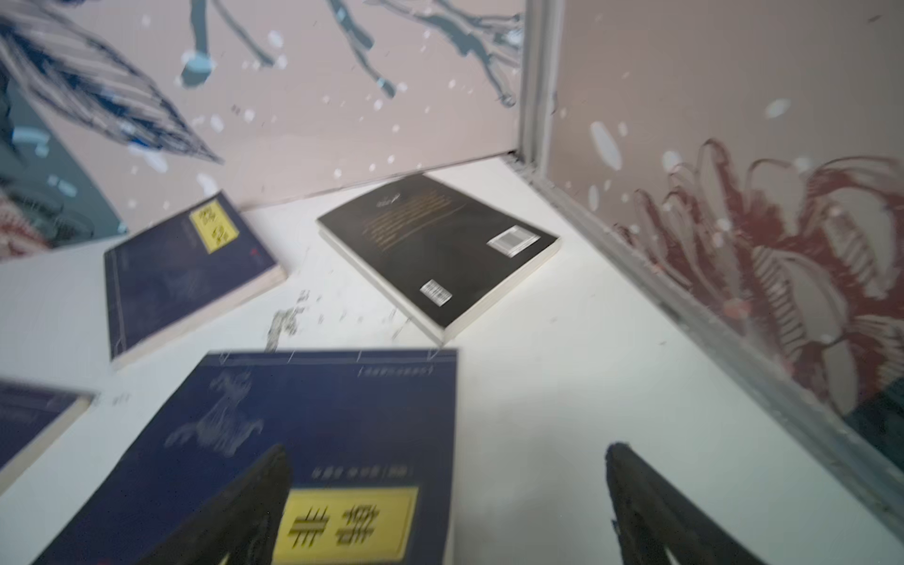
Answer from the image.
Query: Looking at this frame, should the TCP go left to align with the navy books at 318,415?
Result: Yes.
Query: What is the depth gap between the gripper fingertips and the black book at 441,246, along the approach direction only? No need to be exact.
Result: Approximately 212 millimeters.
Query: Looking down the gripper's axis, how far ahead of the tips is the navy books at 318,415? No need to be exact.
Result: Approximately 71 millimeters.
